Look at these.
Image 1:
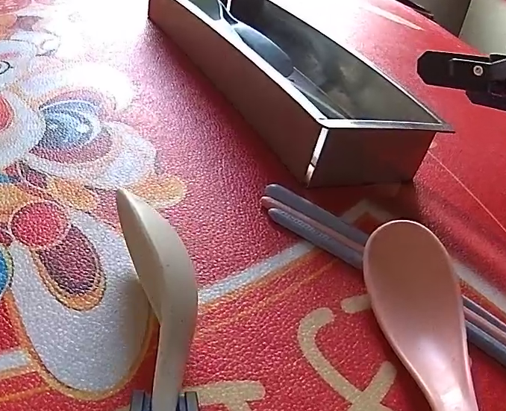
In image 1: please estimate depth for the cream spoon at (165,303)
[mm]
122
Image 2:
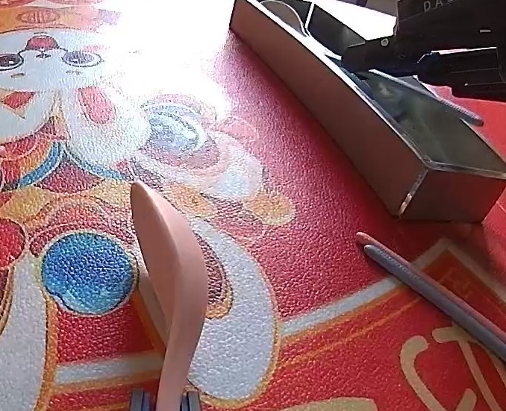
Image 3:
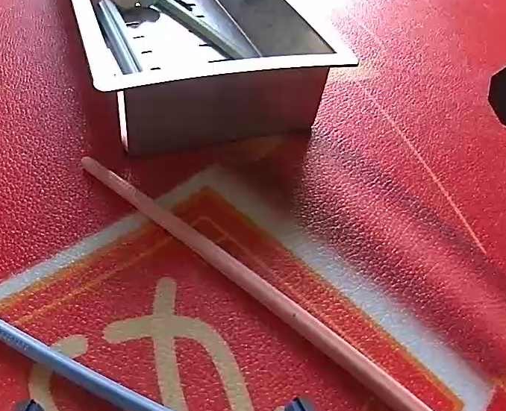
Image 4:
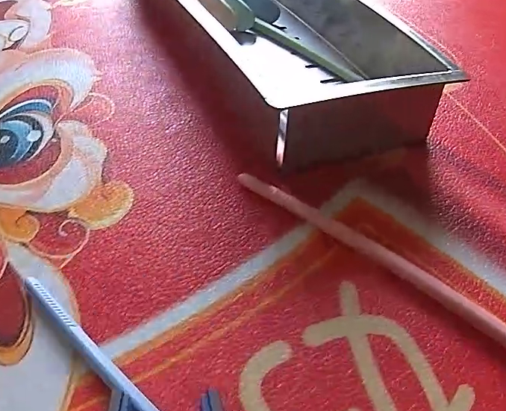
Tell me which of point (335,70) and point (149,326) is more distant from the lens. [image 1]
point (335,70)
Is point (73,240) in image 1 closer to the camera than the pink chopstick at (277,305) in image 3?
No
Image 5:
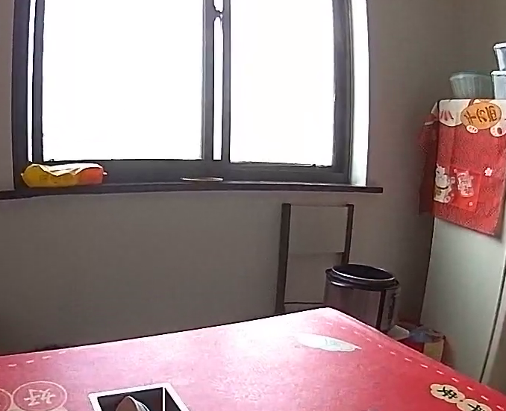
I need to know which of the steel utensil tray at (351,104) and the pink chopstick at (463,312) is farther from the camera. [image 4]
steel utensil tray
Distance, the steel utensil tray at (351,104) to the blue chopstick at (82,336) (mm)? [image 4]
128
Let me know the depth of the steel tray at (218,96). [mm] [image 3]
163
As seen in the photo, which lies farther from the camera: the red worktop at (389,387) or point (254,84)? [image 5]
point (254,84)
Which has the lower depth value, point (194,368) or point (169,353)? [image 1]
point (169,353)
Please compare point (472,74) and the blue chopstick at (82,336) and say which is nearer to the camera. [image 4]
blue chopstick at (82,336)
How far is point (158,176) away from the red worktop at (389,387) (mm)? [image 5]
1149
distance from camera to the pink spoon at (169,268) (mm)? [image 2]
130
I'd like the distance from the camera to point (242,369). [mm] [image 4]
133
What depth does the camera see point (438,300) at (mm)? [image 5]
2001
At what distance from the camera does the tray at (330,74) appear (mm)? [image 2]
276
